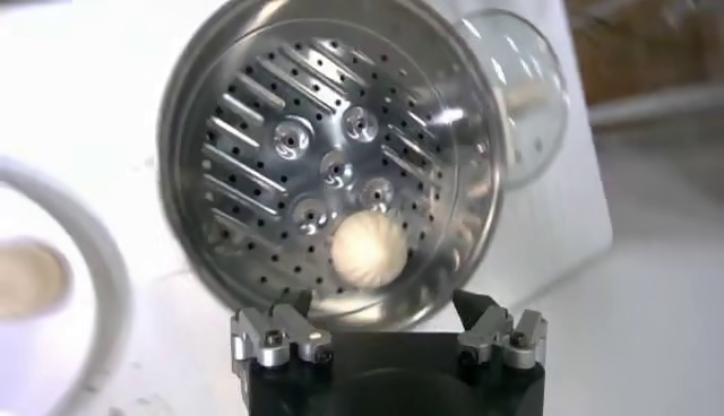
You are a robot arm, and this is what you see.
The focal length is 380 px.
| 3D dist point <622, 91> to point <97, 59> | 195 cm |
| lens-to-point <622, 91> distance | 166 cm |
| viewer distance to point <320, 67> | 36 cm |
| point <97, 59> range from camera | 42 cm |
| point <448, 169> distance to camera | 42 cm |
| distance from camera to point <206, 400> | 47 cm |
